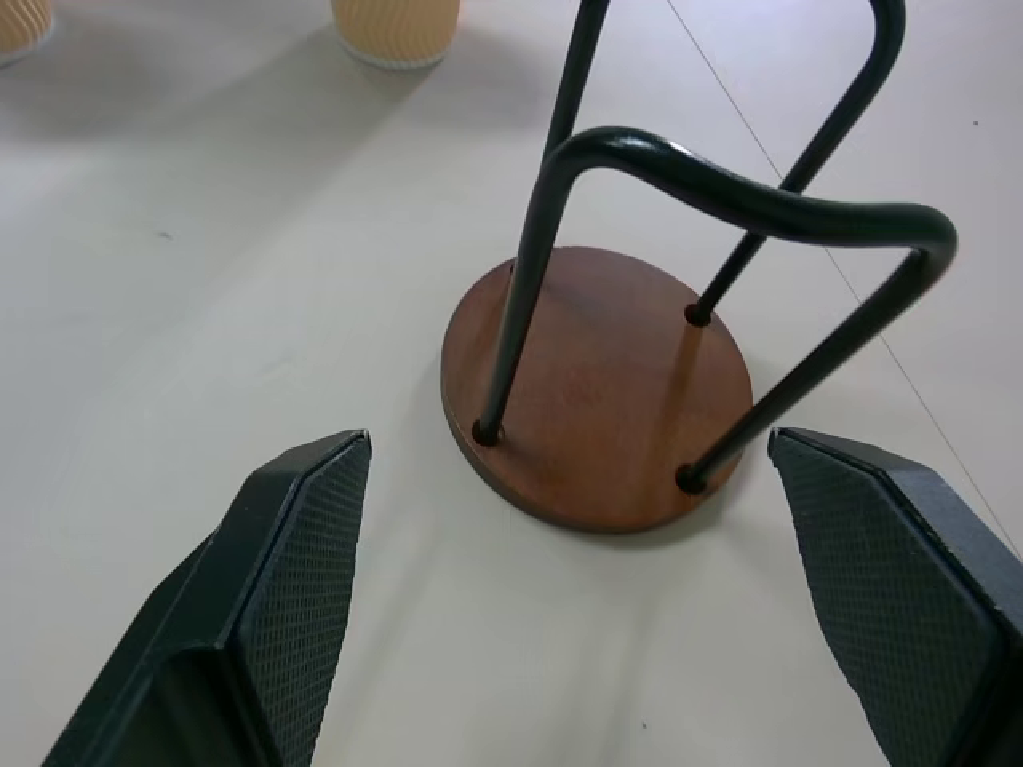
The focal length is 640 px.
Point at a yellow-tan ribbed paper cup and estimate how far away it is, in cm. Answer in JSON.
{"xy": [389, 32], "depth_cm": 26.6}
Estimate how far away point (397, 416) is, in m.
0.20
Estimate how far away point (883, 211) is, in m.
0.09
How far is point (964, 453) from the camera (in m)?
0.23
